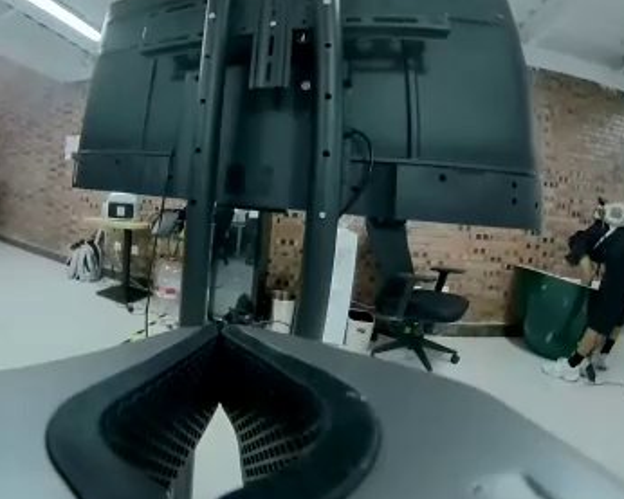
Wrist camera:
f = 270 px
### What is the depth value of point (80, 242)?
2.14 metres.

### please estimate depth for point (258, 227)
1.96 metres.

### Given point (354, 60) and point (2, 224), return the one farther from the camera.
Point (2, 224).

